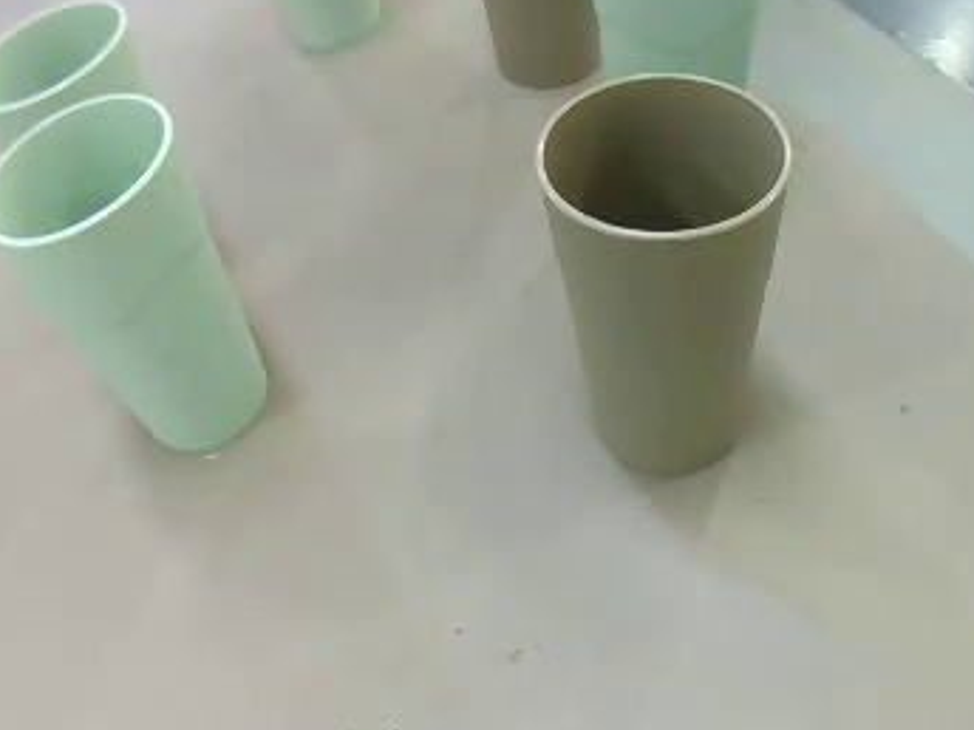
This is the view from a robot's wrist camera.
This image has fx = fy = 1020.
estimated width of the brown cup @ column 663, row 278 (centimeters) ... 7.6
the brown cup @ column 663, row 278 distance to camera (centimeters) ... 33.1
